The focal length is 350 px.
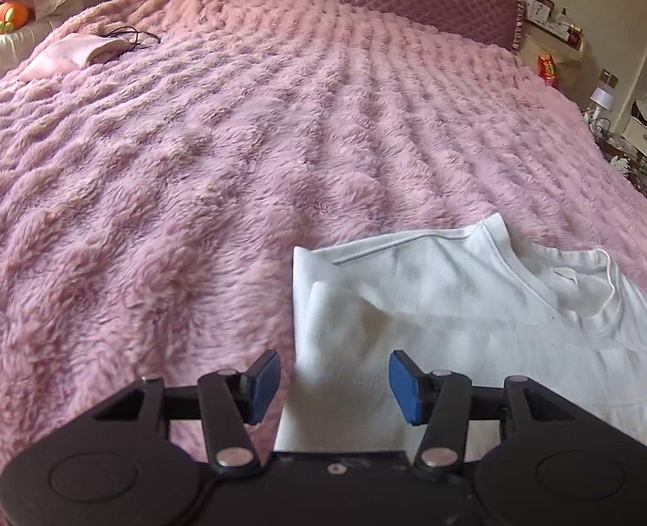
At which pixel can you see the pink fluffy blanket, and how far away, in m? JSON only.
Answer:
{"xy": [187, 178], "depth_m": 0.304}

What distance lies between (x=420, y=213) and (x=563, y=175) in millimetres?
417

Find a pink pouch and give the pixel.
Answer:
(70, 54)

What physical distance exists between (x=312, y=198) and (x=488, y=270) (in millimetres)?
162

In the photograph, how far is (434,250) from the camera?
0.890 feet

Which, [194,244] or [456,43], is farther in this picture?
[456,43]

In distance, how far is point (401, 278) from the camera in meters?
0.25

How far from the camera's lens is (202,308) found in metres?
0.20

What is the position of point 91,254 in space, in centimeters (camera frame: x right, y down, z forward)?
(-16.4, -0.7, 20.8)

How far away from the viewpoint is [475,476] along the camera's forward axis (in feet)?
0.17

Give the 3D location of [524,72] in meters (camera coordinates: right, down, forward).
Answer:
(0.806, -0.784, 1.102)

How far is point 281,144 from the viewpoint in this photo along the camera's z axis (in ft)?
1.24

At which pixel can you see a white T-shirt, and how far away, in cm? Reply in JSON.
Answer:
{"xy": [469, 295], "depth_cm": 24.6}

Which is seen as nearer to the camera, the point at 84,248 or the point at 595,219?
the point at 84,248

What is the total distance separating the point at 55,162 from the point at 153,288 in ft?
0.80

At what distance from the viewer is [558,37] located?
4.171ft

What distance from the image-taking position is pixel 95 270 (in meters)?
0.20

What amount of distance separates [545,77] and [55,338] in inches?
75.01

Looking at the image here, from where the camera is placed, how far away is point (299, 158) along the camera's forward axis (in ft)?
1.17
